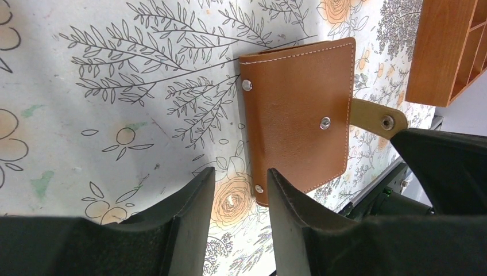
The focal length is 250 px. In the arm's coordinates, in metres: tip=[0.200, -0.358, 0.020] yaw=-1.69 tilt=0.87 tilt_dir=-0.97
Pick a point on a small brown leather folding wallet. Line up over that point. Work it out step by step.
Small brown leather folding wallet: at (296, 77)
Spot straight below the gripper: (227, 164)
Offset right in the image ≈ 0.036 m
Offset up in the image ≈ 0.054 m
Image right, in the arm's axes = (cos(yaw), sin(yaw)) = (cos(-1.69), sin(-1.69)) = (-0.119, -0.993)
Image up, in the arm's axes = (-sin(yaw), cos(yaw)) = (0.993, -0.119)
Move = offset right × image right + offset up × image up = 0.036 × (-0.119, -0.993) + 0.054 × (0.993, -0.119) = (0.049, -0.042) m
New position = tip + move = (0.200, -0.358) + (0.049, -0.042) = (0.249, -0.400) m
Distance to move = √(0.049² + (-0.042)²) = 0.065 m
Lined up to begin with (within 0.02 m)? 0.065 ≥ 0.02, so no
